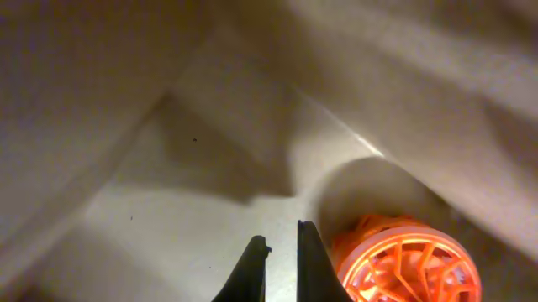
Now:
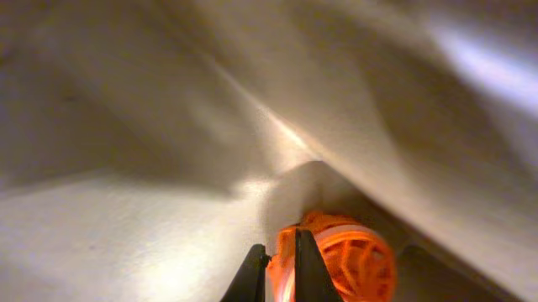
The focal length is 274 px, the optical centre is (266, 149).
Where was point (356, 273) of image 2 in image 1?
moved
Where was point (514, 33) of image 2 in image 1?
out of view
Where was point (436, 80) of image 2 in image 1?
out of view
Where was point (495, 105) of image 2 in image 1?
out of view
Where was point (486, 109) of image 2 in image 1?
out of view
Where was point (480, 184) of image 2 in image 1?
out of view
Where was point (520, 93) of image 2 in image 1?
out of view
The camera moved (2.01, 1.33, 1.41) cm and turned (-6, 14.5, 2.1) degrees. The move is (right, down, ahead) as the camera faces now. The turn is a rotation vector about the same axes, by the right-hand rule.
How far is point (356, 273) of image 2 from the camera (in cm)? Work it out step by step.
In image 1: it moved, so can't triangulate
Depth: about 10.7 cm
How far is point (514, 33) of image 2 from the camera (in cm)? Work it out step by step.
In image 1: out of view, so can't triangulate
Depth: about 13.4 cm
